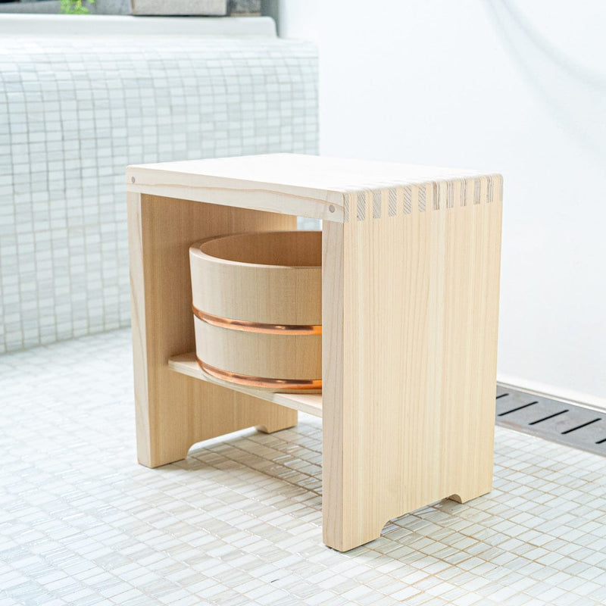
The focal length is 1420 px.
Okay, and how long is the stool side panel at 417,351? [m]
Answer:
Estimated 0.38 m.
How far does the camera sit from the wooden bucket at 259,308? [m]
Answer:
Roughly 1.54 m from the viewpoint.
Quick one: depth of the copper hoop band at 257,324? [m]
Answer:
Roughly 1.54 m from the viewpoint.
